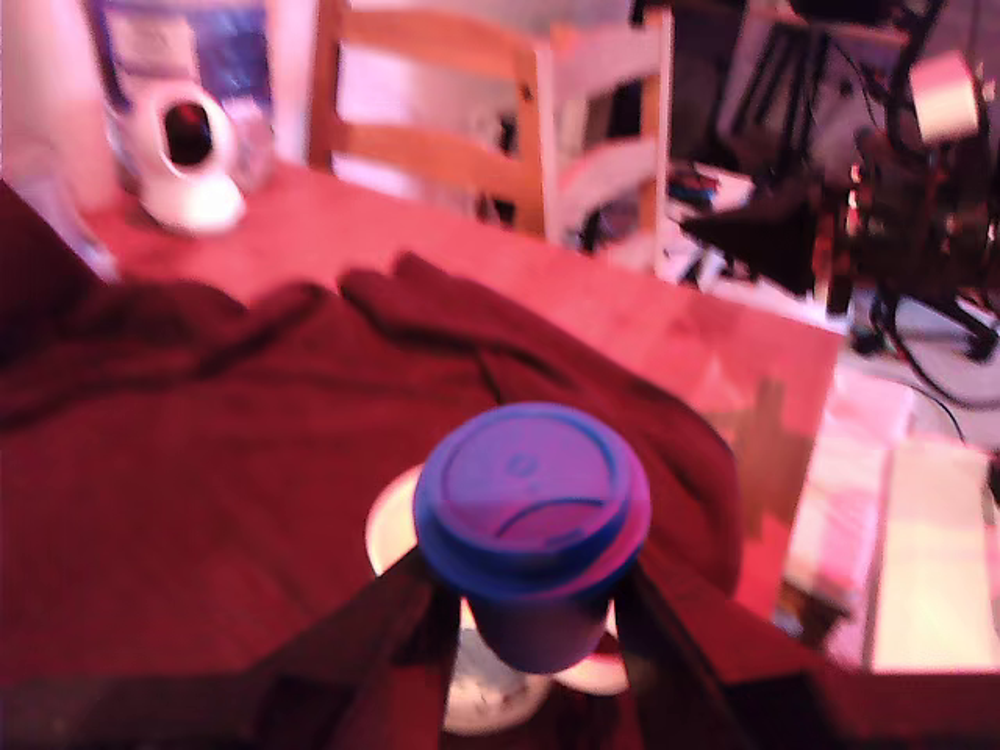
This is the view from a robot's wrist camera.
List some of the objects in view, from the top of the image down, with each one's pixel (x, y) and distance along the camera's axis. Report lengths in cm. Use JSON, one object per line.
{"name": "wooden chair", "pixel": [452, 41], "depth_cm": 74.8}
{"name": "large water bottle", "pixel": [216, 44], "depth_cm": 62.5}
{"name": "wooden chair", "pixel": [586, 64], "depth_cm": 75.1}
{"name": "white security camera", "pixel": [183, 146], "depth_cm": 59.5}
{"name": "dark red cloth", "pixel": [192, 475], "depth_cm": 38.2}

